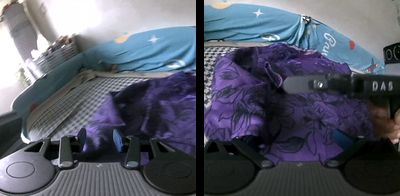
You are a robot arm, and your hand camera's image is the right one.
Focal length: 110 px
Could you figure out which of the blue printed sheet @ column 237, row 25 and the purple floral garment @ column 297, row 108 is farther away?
That would be the blue printed sheet.

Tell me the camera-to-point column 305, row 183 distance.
I'd say 4.3cm.

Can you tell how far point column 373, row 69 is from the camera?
The camera is 74.7cm from point column 373, row 69.

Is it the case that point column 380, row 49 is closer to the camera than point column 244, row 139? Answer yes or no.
No

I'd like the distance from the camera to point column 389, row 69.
Somewhere near 14.0cm.

